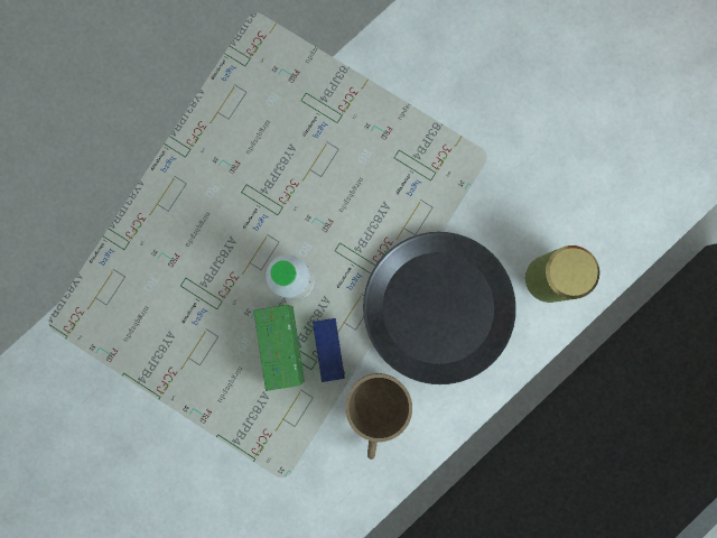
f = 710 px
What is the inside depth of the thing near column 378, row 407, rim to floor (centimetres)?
7.6

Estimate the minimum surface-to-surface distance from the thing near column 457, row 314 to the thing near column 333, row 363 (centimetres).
3.8

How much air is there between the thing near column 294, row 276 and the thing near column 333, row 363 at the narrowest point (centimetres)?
3.6

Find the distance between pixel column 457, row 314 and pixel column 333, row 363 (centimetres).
18.4

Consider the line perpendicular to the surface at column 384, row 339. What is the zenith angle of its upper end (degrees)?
28

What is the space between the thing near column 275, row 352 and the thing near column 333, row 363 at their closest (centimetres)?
2.4

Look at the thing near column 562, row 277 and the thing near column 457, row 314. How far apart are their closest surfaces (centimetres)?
2.1

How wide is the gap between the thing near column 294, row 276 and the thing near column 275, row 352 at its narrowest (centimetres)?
0.8

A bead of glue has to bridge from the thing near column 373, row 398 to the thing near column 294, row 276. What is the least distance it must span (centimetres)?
13.2

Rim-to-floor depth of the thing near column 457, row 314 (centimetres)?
1.4

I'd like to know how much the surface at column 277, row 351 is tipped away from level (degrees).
0

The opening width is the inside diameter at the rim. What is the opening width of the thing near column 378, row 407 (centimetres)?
7.6

